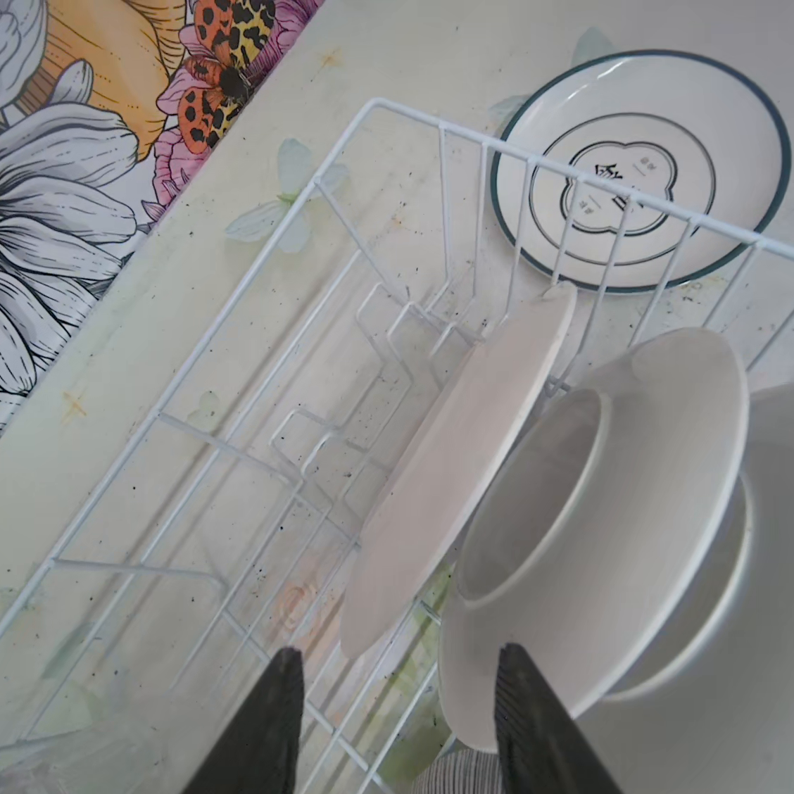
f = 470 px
Query: Should the camera pan right to bring the white plate near (654, 118) to the centre of the shot? Format: JSON
Result: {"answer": "yes"}
Query: If the image were rotated by four quarter turns, would the white plate near (654, 118) sit on the right or left? Format: JSON
Result: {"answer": "right"}
